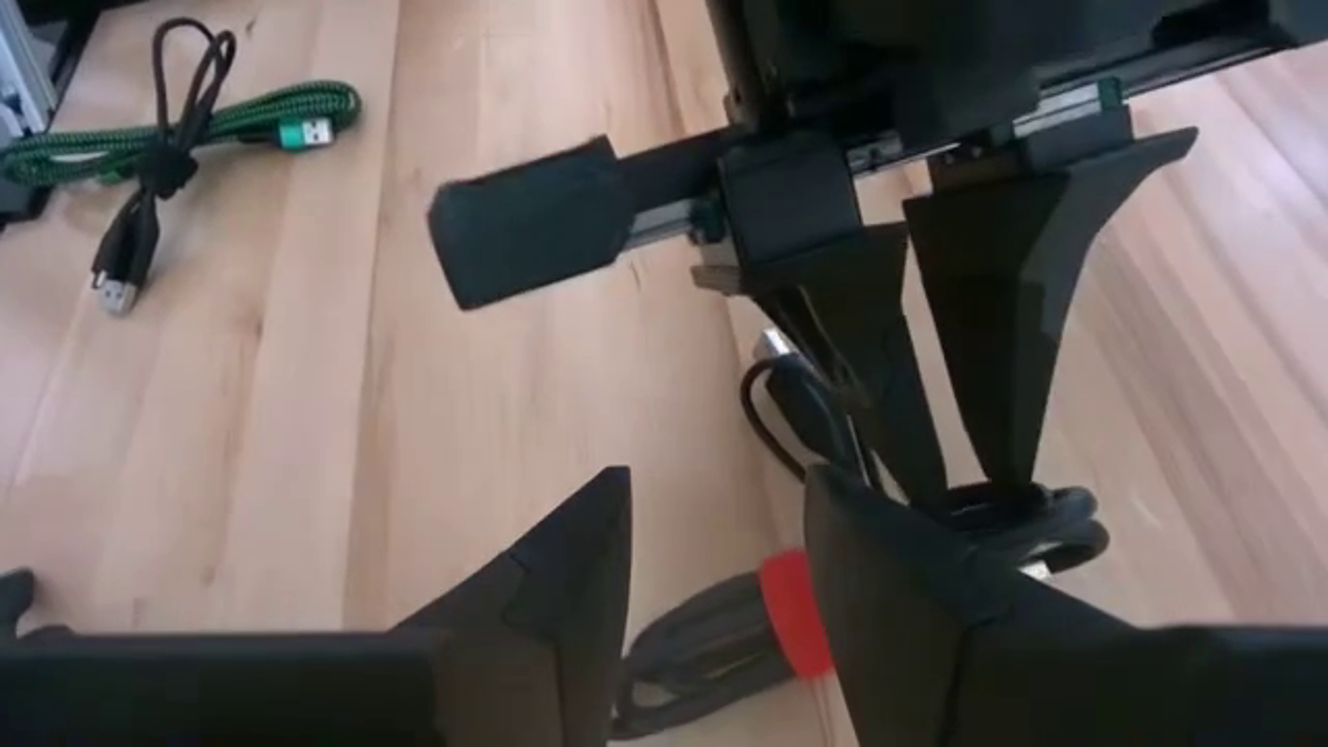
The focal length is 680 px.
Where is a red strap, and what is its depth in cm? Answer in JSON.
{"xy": [785, 569], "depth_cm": 16.1}
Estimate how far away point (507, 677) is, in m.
0.042
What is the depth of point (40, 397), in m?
0.273
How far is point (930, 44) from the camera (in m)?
0.108
